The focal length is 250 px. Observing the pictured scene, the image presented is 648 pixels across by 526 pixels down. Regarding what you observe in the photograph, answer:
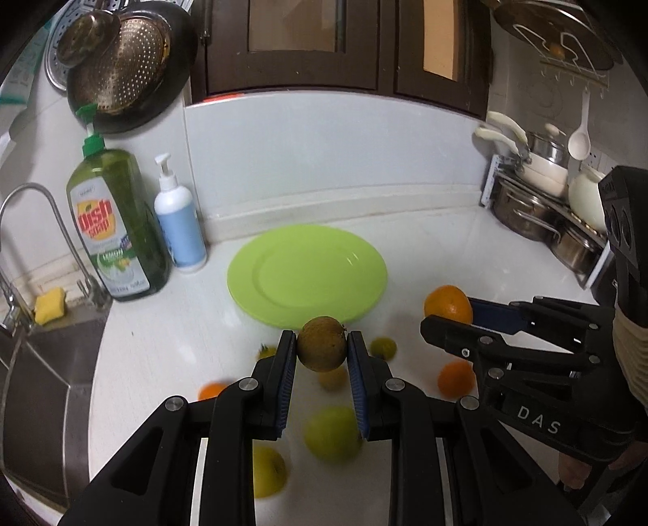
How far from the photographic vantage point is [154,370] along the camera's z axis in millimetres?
225

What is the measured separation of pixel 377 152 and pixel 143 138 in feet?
1.387

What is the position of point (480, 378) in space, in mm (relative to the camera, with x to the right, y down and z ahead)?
(69, 45, 85)

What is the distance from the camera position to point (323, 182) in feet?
1.454

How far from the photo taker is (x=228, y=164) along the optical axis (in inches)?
14.18

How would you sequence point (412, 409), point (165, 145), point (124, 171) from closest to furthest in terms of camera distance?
point (412, 409), point (124, 171), point (165, 145)

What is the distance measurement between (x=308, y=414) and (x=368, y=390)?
0.524 ft

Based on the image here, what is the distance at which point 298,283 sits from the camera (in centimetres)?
33.8

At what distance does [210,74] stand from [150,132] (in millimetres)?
149

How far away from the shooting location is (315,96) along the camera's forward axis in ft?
1.091

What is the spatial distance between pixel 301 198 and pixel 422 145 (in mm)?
289

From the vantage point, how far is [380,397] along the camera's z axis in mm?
75

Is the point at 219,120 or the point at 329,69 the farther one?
the point at 329,69

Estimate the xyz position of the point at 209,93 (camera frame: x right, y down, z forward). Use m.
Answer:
(-0.195, -0.318, 0.318)

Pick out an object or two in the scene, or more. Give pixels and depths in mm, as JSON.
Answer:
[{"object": "green plate", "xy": [306, 275], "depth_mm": 350}, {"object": "dish soap bottle", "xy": [115, 226], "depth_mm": 230}, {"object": "brown kiwi", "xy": [322, 344], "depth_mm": 110}, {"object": "white counter", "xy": [465, 251], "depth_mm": 421}]

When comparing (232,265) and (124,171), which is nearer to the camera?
(124,171)

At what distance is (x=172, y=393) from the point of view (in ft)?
0.680

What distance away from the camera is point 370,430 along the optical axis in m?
0.065
